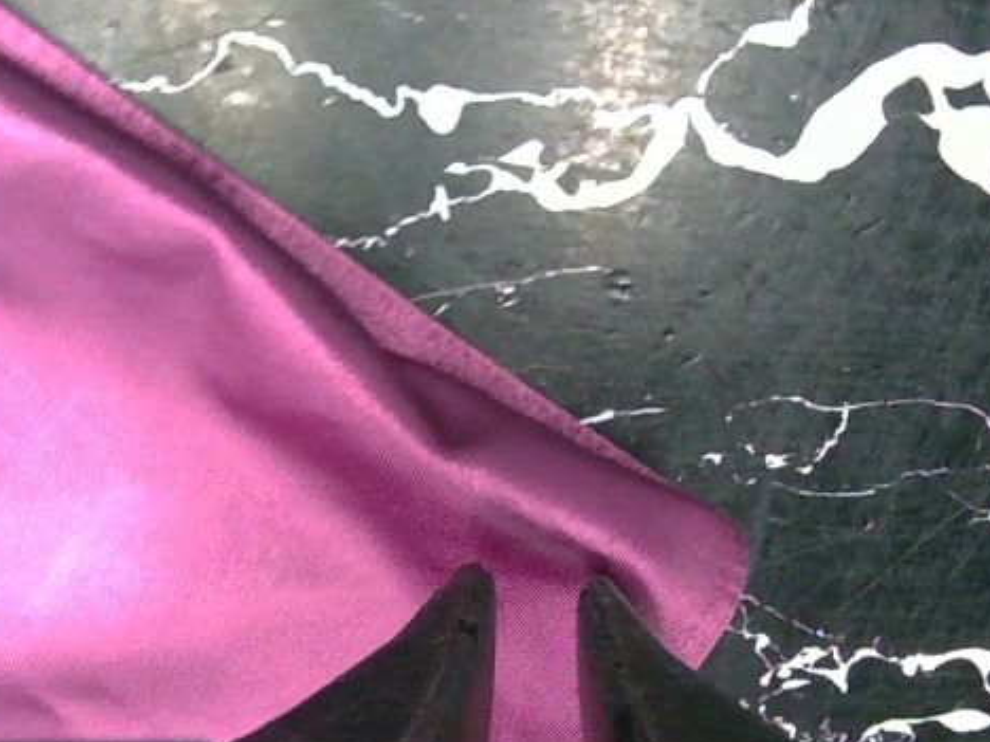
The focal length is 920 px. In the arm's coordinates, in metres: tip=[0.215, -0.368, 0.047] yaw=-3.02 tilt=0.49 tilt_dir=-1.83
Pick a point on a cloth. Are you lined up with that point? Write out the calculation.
Cloth: at (92, 461)
Where the gripper would land: (510, 526)
Error right in the picture ≈ -0.071 m
Error up in the picture ≈ 0.016 m
Picture right, in the arm's axes = (cos(yaw), sin(yaw)) = (cos(-3.02), sin(-3.02)) = (-0.993, -0.121)
Picture up, in the arm's axes = (-sin(yaw), cos(yaw)) = (0.121, -0.993)
Move = error right * picture right + error up * picture up = -0.071 * (-0.993, -0.121) + 0.016 * (0.121, -0.993) = (0.072, -0.007) m
Target = tip + move = (0.215, -0.368) + (0.072, -0.007) = (0.287, -0.375) m
Distance to move = sqrt(0.072^2 + (-0.007)^2) = 0.072 m
Lined up (within 0.02 m)? 0.072 >= 0.02, so no
